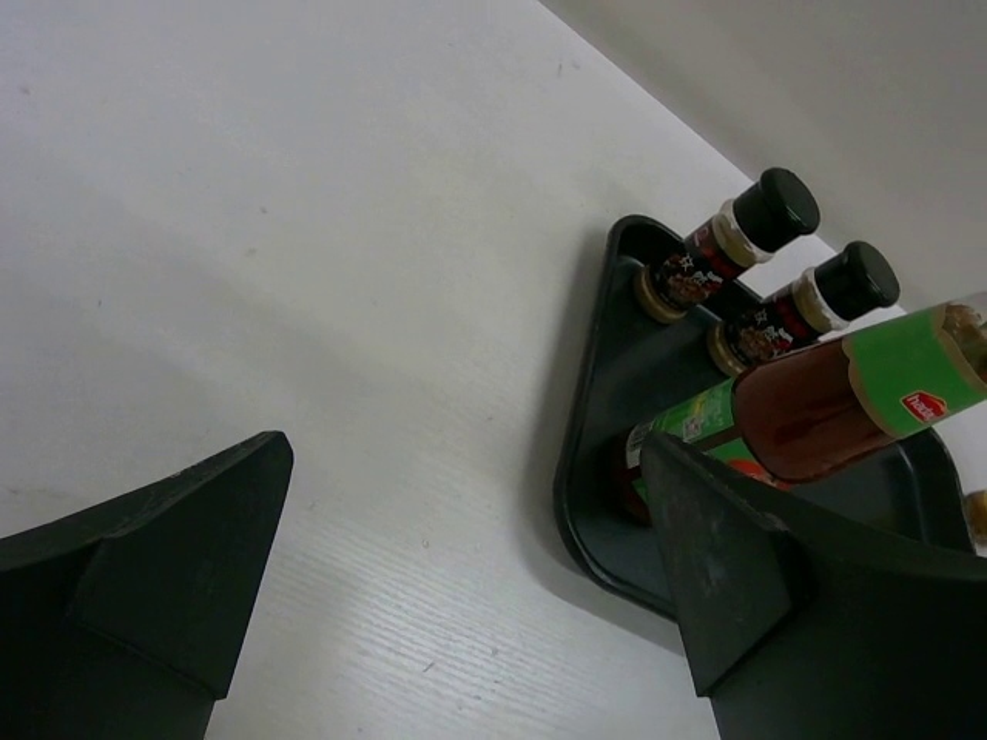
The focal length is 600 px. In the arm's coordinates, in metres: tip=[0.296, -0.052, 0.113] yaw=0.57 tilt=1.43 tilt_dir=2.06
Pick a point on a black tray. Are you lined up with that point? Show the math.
Black tray: at (642, 366)
Where the gripper would land if lowered straight down: (330, 540)
Offset right in the picture: about 0.170 m
Offset up in the picture: about 0.125 m
Picture right, in the arm's axes = (cos(yaw), sin(yaw)) = (cos(0.57), sin(0.57)) = (0.842, 0.540)
Picture up, in the arm's axes = (-sin(yaw), cos(yaw)) = (-0.540, 0.842)
Move = offset right * picture right + offset up * picture up = 0.170 * (0.842, 0.540) + 0.125 * (-0.540, 0.842) = (0.076, 0.197) m
Goal = tip + move = (0.296, -0.052) + (0.076, 0.197) = (0.372, 0.145) m
Length of the move = sqrt(0.076^2 + 0.197^2) = 0.211 m
Lined up (within 0.02 m)? 0.211 >= 0.02, so no
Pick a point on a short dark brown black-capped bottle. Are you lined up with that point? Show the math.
Short dark brown black-capped bottle: at (776, 211)
Where the gripper would land if lowered straight down: (330, 540)
Offset right in the picture: about 0.174 m
Offset up in the picture: about 0.165 m
Picture right, in the arm's axes = (cos(yaw), sin(yaw)) = (cos(0.57), sin(0.57)) = (0.842, 0.540)
Picture up, in the arm's axes = (-sin(yaw), cos(yaw)) = (-0.540, 0.842)
Move = offset right * picture right + offset up * picture up = 0.174 * (0.842, 0.540) + 0.165 * (-0.540, 0.842) = (0.057, 0.233) m
Goal = tip + move = (0.296, -0.052) + (0.057, 0.233) = (0.353, 0.181) m
Length of the move = sqrt(0.057^2 + 0.233^2) = 0.240 m
Lined up (within 0.02 m)? 0.240 >= 0.02, so no
